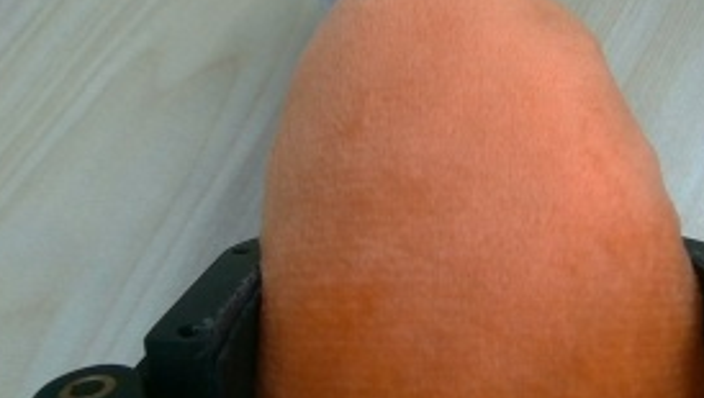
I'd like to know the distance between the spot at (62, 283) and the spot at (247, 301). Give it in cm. Around 9.5 centimetres
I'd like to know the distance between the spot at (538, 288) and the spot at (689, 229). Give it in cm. Around 10.1 centimetres
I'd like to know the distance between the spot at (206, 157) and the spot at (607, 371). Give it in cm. Around 12.2 centimetres
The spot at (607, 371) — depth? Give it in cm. Around 6.4 centimetres
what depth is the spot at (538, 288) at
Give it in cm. Around 6.5 centimetres
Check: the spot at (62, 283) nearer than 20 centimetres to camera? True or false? True
